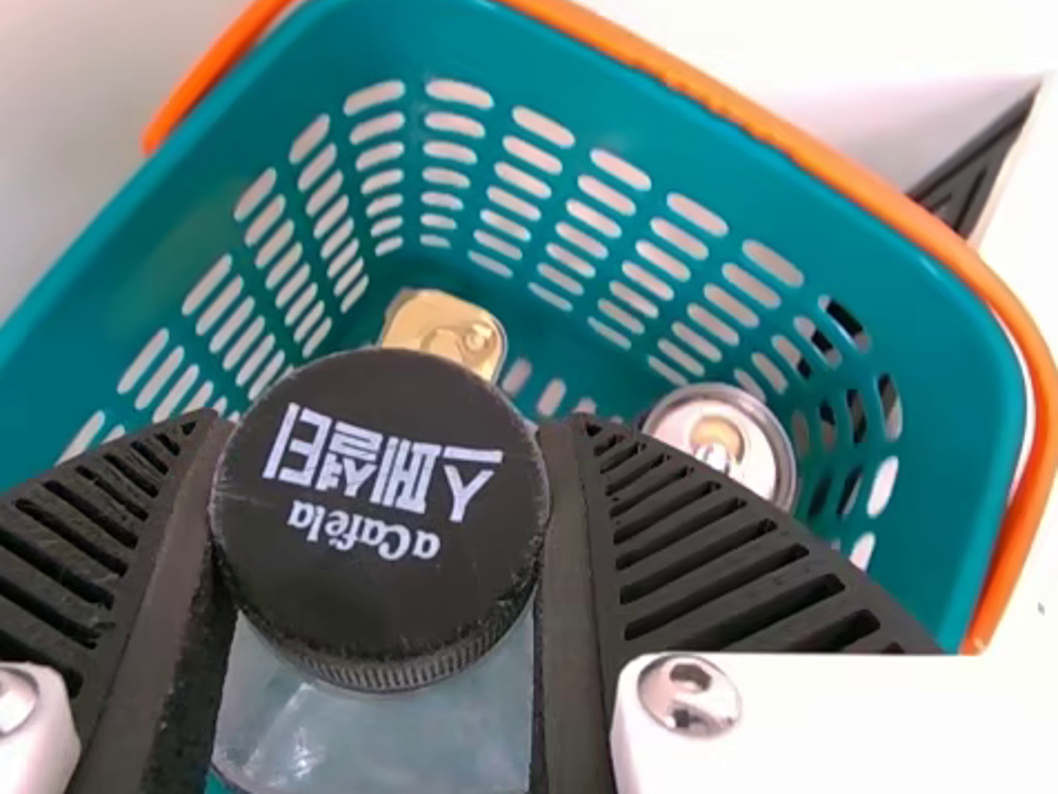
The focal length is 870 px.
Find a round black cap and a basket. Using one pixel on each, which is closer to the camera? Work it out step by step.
Round black cap: at (381, 483), depth ≈ 10.2 cm
Basket: at (412, 116), depth ≈ 34.5 cm
Compare the depths: 10.2 < 34.5
Closer: round black cap
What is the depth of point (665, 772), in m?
0.061
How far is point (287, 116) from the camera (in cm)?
28.7
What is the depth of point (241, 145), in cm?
27.1
